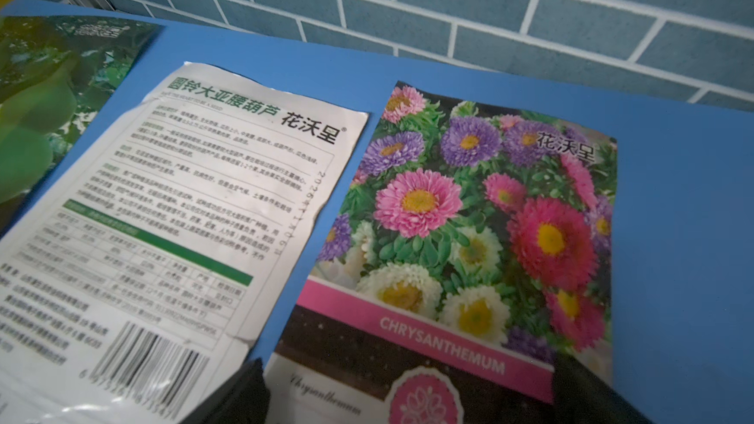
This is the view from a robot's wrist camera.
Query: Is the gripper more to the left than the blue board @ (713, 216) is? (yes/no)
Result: Yes
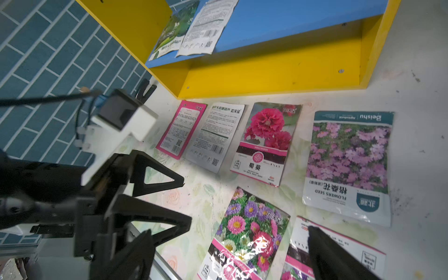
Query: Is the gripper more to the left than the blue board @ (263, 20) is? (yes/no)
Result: Yes
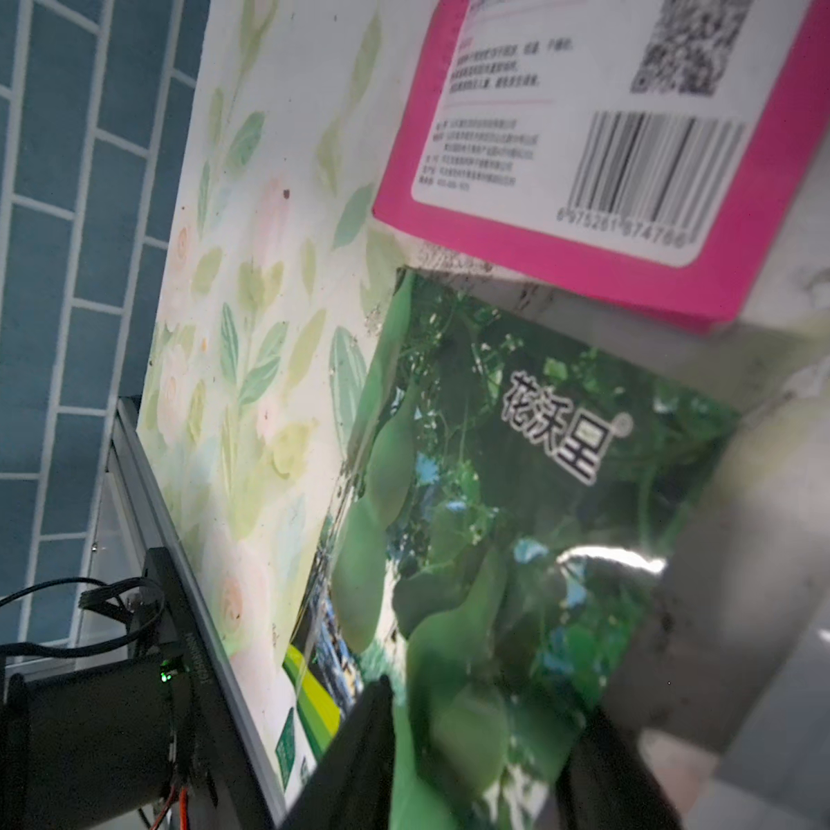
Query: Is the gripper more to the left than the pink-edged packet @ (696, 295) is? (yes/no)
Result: Yes
